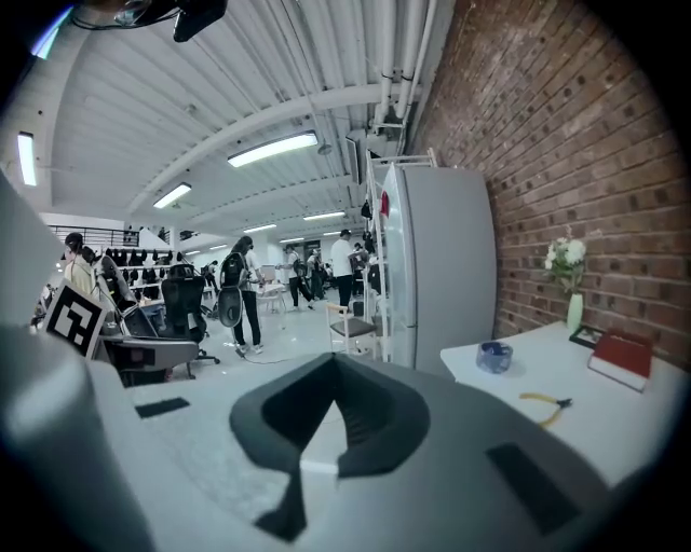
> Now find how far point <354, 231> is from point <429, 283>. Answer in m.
About 3.33m.
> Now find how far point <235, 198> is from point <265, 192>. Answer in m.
About 0.69m.
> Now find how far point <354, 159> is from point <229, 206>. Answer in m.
About 2.92m.
